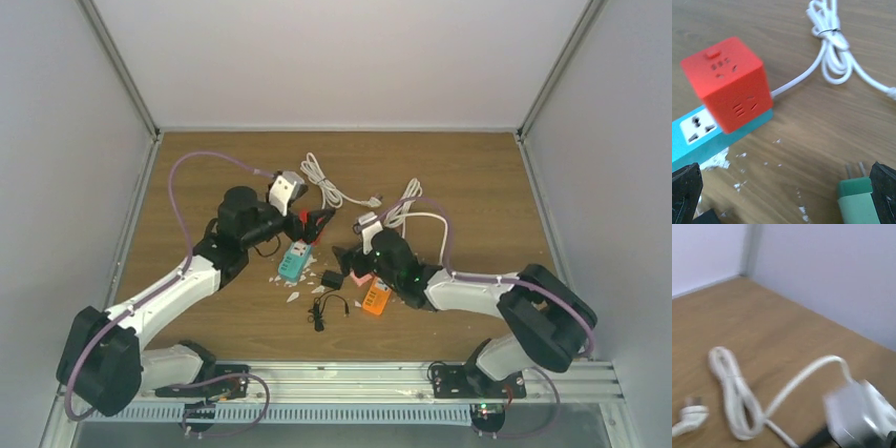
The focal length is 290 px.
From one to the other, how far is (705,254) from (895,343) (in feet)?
1.631

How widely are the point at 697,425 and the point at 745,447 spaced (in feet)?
0.229

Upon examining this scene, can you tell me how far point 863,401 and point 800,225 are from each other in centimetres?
64.4

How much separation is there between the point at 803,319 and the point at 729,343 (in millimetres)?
217

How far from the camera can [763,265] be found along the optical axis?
2.760ft

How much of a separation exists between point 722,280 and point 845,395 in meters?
0.660

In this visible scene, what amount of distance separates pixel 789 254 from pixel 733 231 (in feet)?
0.512

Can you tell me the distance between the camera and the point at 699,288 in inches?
28.18

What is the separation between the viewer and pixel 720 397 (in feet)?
1.409

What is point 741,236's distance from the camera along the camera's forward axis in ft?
2.571

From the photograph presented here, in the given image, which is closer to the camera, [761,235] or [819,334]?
[819,334]

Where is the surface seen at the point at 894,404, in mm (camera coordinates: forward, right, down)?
(527, 193, 121)

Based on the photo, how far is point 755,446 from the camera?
377 millimetres

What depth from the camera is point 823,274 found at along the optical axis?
2.462ft

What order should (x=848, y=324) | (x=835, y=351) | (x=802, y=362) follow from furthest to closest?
(x=848, y=324) → (x=835, y=351) → (x=802, y=362)

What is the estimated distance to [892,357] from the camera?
0.656 metres

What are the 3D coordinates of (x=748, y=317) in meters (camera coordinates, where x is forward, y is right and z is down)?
(0.643, -0.079, -0.040)

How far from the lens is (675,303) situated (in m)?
0.612

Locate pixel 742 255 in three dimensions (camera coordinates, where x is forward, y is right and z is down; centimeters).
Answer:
(82.9, -12.0, -22.7)

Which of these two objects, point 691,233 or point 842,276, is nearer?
point 691,233

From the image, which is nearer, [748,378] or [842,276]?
[748,378]

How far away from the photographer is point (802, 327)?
2.192ft

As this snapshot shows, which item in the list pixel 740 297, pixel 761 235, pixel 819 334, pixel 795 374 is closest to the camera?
pixel 795 374
